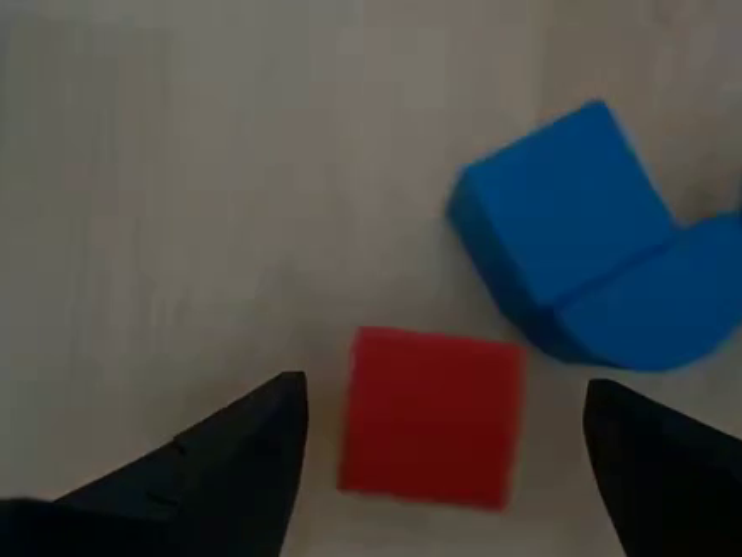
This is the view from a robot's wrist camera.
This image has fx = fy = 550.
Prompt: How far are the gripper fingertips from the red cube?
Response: Roughly 0.5 inches

